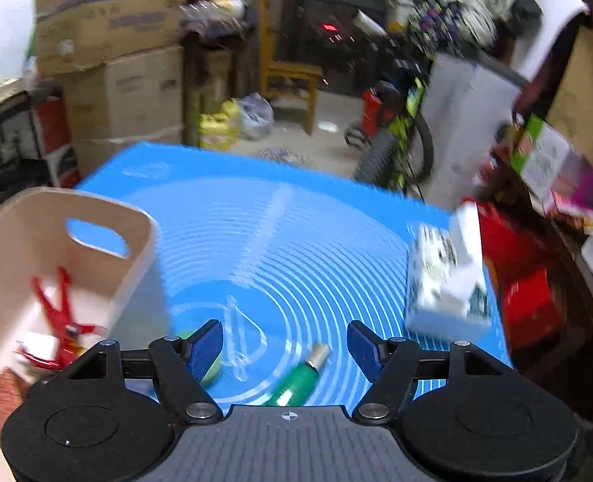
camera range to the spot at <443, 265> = 28.7 cm
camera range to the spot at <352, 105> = 261.4 cm
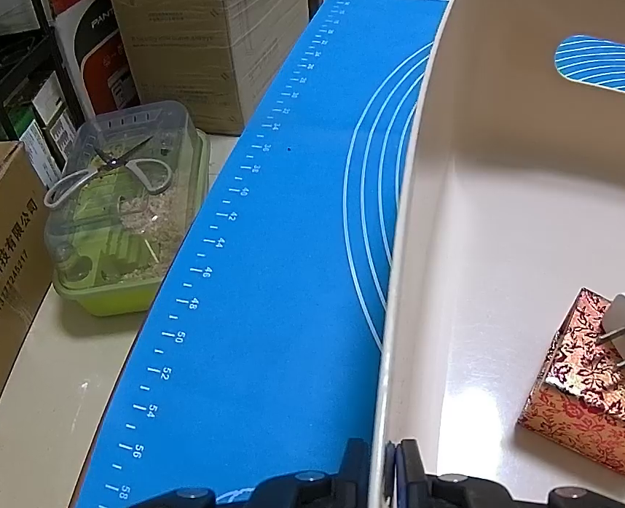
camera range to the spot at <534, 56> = 26.8 cm
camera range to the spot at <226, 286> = 27.6 cm
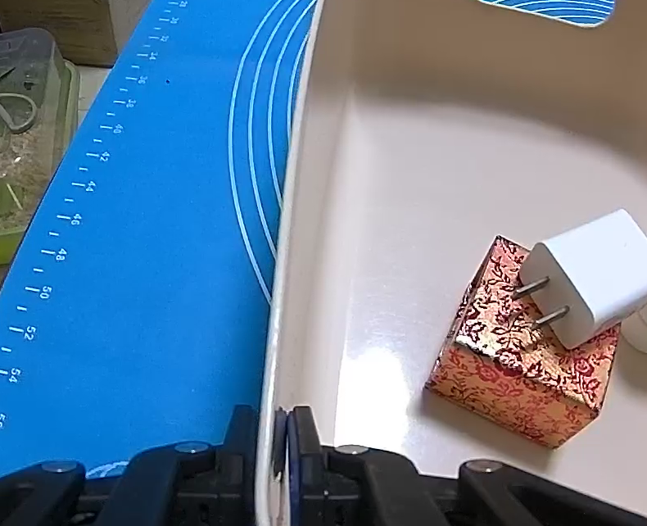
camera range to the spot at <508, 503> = 7.8 cm
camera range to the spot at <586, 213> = 29.4 cm
